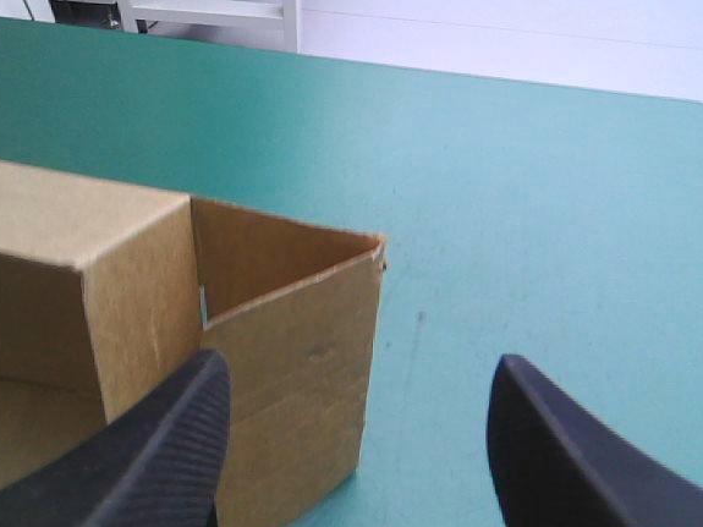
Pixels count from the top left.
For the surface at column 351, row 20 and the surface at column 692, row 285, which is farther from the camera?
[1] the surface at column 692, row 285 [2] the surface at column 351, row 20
2
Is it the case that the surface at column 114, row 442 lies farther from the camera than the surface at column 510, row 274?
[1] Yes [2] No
2
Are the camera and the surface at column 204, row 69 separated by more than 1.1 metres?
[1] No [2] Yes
1
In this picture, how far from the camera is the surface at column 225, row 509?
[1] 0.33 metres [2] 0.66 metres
1
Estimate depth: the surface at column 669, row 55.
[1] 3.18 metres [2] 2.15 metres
2
